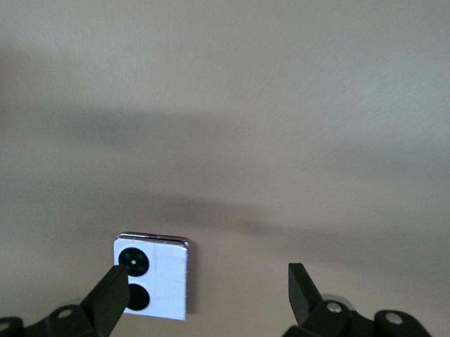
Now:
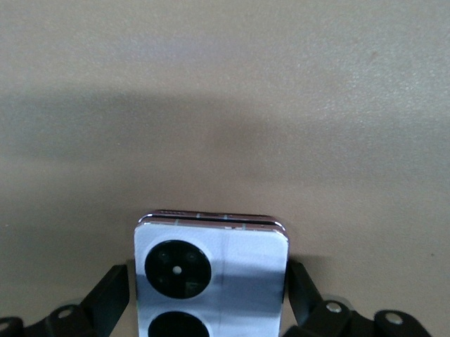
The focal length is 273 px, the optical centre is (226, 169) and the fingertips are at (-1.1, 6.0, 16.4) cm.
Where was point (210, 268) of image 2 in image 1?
[149, 262]
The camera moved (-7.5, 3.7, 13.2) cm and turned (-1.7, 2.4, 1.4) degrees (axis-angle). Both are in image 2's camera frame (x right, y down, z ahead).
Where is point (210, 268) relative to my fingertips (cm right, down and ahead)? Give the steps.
In image 1: (149, 262)
Lens distortion: small
Corrected for the turn = (149, 262) rotated by (1.7, -2.4, -1.4) degrees = (140, 256)
Disparity in x = 140 - 210 = -70 px
Pixels from centre = 140 - 226 = -86 px
Depth = (focal length * move right - pixels from centre * move ahead) / disparity = (273 * (-7.5) - (-86) * 13.2) / (-70) = (-2047.5 - (-1135.2)) / (-70) = -912.3 / (-70) = 13.0 cm
Right of the camera = (x - centre x) * depth / focal length = (210 - 226) * 13.0 / 273 = -0.8 cm
Down from the camera = (y - centre y) * depth / focal length = (268 - 169) * 13.0 / 273 = 4.7 cm
From the fingertips = (right, down, depth) - fingertips = (-0.8, 4.7, 13.0) - (-1.1, 6.0, 16.4) = (0.3, -1.3, -3.4) cm
Would the fingertips close on that exact spot? maybe
